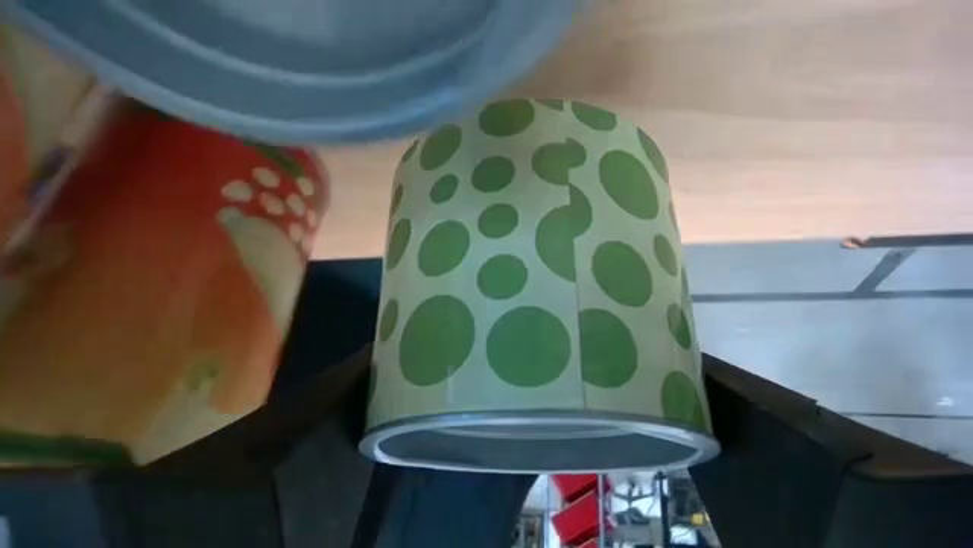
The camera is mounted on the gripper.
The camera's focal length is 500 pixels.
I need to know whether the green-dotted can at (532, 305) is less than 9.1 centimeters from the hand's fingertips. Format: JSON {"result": true}
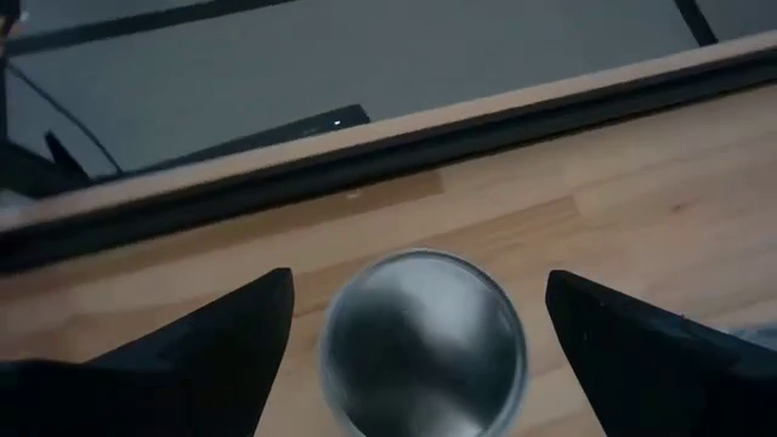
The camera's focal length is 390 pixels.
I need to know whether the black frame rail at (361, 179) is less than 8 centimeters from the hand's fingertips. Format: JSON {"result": false}
